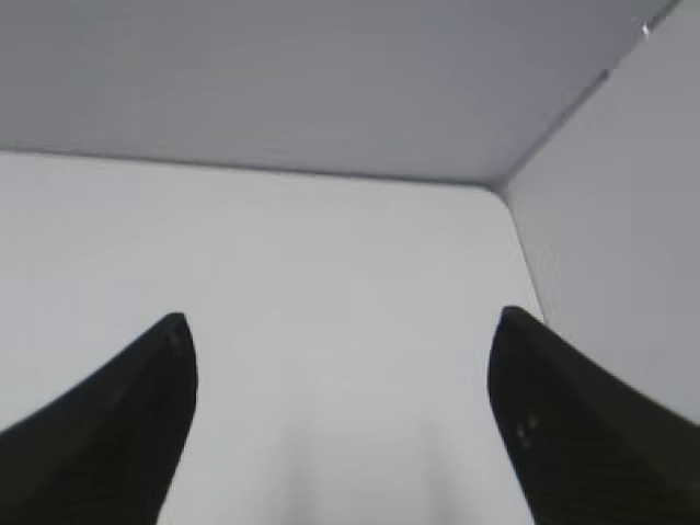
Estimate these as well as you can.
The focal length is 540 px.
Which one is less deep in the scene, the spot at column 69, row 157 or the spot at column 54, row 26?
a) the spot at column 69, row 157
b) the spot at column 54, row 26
b) the spot at column 54, row 26
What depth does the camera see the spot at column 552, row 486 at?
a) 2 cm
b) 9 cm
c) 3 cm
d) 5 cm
b) 9 cm
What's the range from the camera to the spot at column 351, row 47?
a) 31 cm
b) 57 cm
a) 31 cm
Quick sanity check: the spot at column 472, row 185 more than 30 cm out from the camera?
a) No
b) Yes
b) Yes
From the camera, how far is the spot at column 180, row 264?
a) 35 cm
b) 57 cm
a) 35 cm
